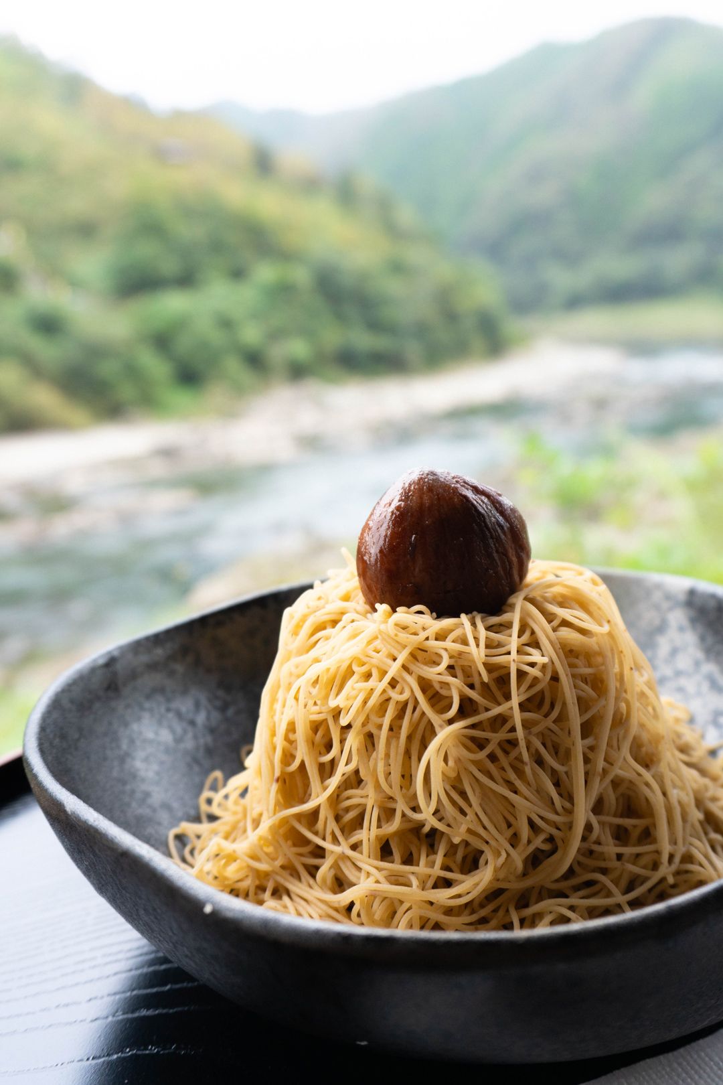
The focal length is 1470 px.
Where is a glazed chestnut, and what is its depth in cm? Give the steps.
Pixel: (441, 545)
Edges: (359, 545), (528, 547)
Size in the image = sqrt((528 - 359)^2 + (547 - 545)^2) = 169 px
Physical size ≈ 3.3 cm
Depth = focal length * physical size / size in the image = 1470 * 3.3 / 169 = 28.7 cm
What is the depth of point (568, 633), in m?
0.28
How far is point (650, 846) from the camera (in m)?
0.27
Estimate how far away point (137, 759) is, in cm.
31.4
